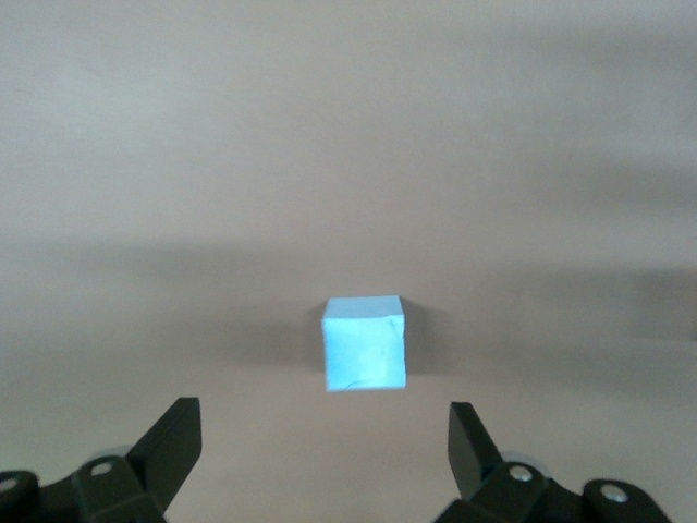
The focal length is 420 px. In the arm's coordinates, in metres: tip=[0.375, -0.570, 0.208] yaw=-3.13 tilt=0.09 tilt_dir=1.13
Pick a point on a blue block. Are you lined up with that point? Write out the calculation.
Blue block: pixel (364, 343)
Where the gripper would land: (345, 318)
Error right in the picture ~ 0.014 m
Error up in the picture ~ -0.018 m
Picture right, in the arm's axes = (cos(yaw), sin(yaw)) = (cos(-3.13), sin(-3.13)) = (-1.000, -0.012)
Picture up, in the arm's axes = (-sin(yaw), cos(yaw)) = (0.012, -1.000)
Move = error right * picture right + error up * picture up = 0.014 * (-1.000, -0.012) + (-0.018) * (0.012, -1.000) = (-0.014, 0.018) m
Target = tip + move = (0.375, -0.570) + (-0.014, 0.018) = (0.361, -0.552) m
Distance to move = sqrt((-0.014)**2 + 0.018**2) = 0.023 m
Lined up (within 0.02 m)? 0.023 >= 0.02, so no
